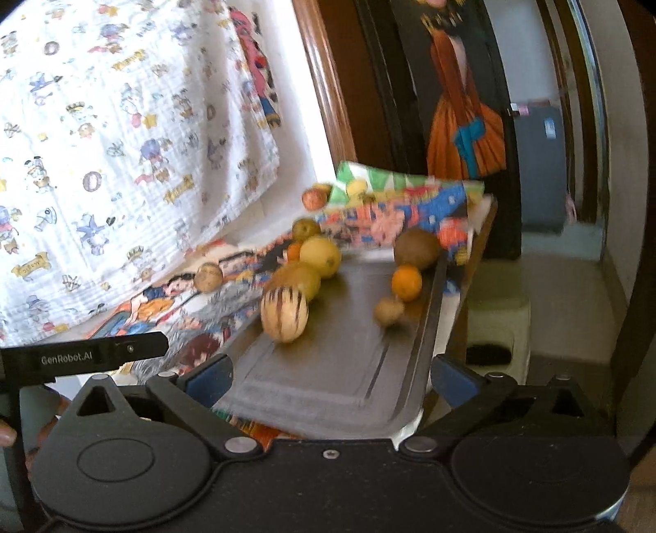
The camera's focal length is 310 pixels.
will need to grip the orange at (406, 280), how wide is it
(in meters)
The orange at (406, 280): about 0.032 meters.
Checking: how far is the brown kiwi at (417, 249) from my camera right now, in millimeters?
It's roughly 342 millimeters from the lens.
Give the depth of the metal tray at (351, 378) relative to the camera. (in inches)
9.4 inches or so.
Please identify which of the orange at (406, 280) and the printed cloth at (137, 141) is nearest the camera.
Going with the orange.
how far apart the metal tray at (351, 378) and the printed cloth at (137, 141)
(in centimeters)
I'd say 51.1 centimeters.
